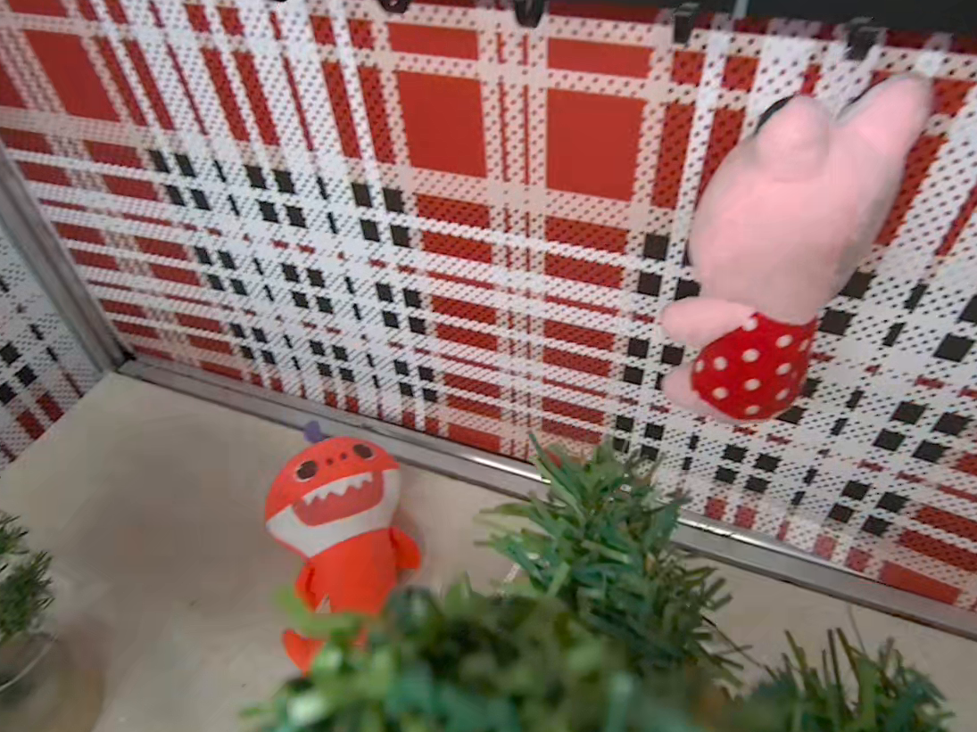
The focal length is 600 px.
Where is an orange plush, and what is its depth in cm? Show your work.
Location: (335, 491)
Opposite edges: (282, 544), (392, 518)
Apparent span = sqrt((392 - 282)^2 + (544 - 518)^2) = 113 px
Actual span ≈ 10.1 cm
Depth = focal length * actual span / apparent span = 600 * 10.1 / 113 = 53.6 cm
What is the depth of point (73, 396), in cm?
81.9
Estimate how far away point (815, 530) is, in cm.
61.0
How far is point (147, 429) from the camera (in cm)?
72.1
